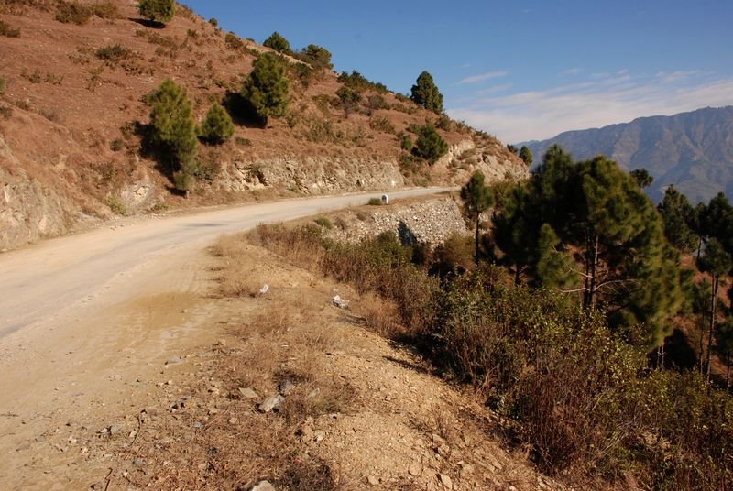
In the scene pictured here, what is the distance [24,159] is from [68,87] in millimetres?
10944

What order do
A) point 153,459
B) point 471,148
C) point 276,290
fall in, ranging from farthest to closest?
point 471,148, point 276,290, point 153,459

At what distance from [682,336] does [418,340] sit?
79.7 ft

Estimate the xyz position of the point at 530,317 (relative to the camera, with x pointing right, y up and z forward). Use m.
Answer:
(2.08, -0.92, 5.86)

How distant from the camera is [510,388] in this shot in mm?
4996

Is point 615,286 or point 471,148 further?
point 471,148

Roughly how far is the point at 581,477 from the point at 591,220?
1072cm

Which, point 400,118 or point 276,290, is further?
point 400,118

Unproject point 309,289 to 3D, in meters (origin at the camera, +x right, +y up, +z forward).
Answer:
(-1.10, -0.86, 8.88)

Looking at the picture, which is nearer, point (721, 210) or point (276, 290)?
point (276, 290)

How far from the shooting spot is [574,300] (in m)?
11.4

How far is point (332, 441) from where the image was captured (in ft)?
12.2

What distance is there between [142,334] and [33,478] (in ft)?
10.0

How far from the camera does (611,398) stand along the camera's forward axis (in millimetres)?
4465

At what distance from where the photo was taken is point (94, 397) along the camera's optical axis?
4352 mm

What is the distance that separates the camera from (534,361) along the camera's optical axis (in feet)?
16.8

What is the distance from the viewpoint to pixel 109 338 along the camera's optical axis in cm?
597

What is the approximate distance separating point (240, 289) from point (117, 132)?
16.2 meters

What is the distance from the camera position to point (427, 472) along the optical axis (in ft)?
11.6

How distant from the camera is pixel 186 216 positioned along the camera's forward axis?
1791cm

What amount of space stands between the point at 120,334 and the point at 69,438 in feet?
8.67

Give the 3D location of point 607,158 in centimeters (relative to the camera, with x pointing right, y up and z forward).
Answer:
(713, 256, 1359)

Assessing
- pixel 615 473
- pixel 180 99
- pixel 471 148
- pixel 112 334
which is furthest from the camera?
pixel 471 148
